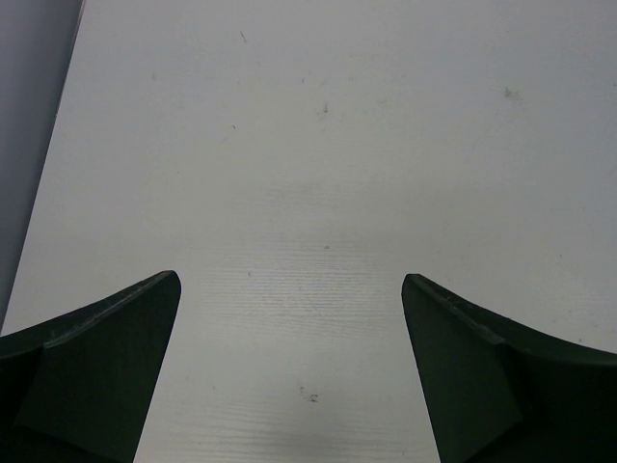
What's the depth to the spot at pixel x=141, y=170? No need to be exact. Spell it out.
Fifteen inches
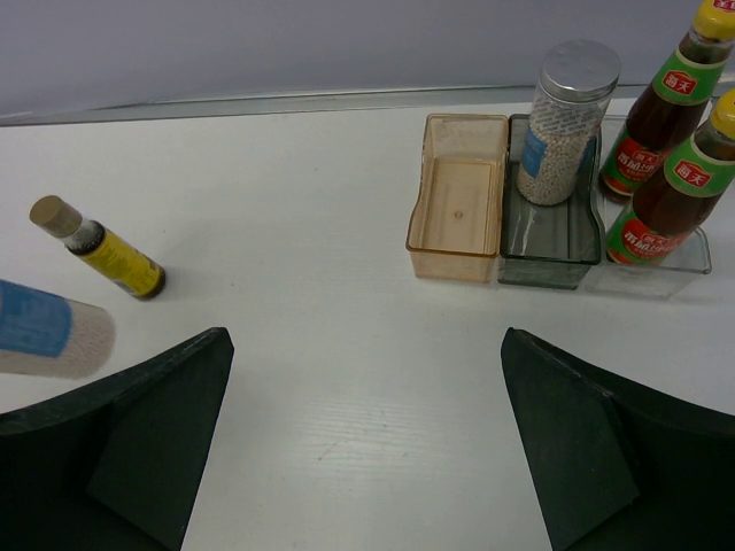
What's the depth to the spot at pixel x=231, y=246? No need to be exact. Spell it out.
Twenty inches
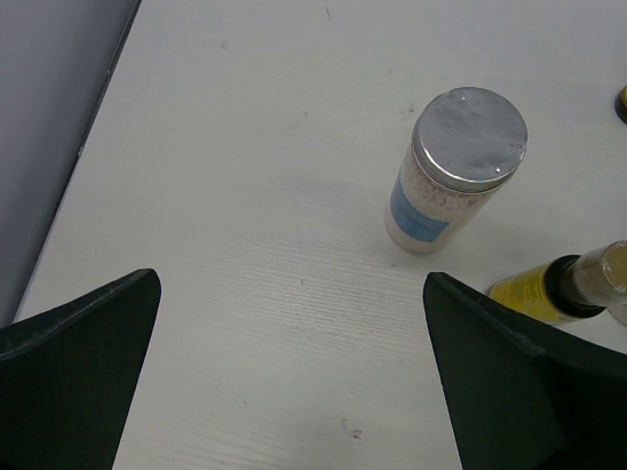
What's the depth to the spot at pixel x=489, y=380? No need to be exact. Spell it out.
Four inches
